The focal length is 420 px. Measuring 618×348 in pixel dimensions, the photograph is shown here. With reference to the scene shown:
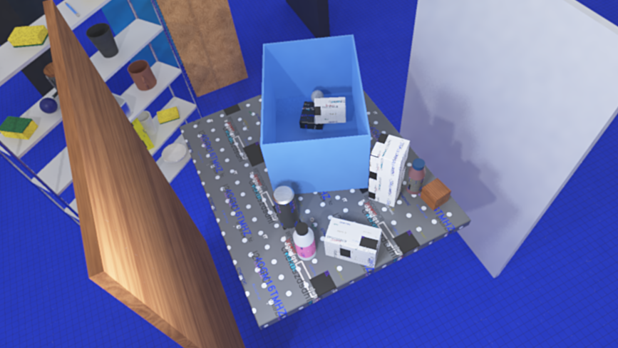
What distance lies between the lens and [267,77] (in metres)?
1.219

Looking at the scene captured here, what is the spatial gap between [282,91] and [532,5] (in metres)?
0.726

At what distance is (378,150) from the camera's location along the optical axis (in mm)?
990

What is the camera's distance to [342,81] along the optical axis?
1.344 meters

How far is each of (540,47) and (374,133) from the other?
0.477m

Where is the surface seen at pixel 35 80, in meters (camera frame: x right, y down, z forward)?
(-1.345, -0.462, 2.068)

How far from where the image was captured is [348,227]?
1009mm

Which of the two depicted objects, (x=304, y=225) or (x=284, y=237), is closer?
(x=304, y=225)

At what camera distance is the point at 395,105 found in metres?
2.326

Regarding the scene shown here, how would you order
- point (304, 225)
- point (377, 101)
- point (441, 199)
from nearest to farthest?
point (304, 225)
point (441, 199)
point (377, 101)

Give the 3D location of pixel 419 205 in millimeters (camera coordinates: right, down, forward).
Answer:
(293, 82, 1121)

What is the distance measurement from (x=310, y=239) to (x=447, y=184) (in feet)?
3.203

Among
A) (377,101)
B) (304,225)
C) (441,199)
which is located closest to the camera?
(304,225)

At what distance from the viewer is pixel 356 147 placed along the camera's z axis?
101.8 centimetres

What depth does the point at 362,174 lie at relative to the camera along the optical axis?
1112mm

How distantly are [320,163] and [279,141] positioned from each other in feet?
0.852

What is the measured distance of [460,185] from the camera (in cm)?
167.7

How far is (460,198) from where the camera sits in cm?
171.6

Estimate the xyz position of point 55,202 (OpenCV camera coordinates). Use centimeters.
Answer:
(-106.3, 12.1, 175.8)

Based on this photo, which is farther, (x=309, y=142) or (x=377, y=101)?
(x=377, y=101)

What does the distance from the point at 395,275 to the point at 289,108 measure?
87.1 centimetres

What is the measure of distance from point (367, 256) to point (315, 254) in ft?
0.462
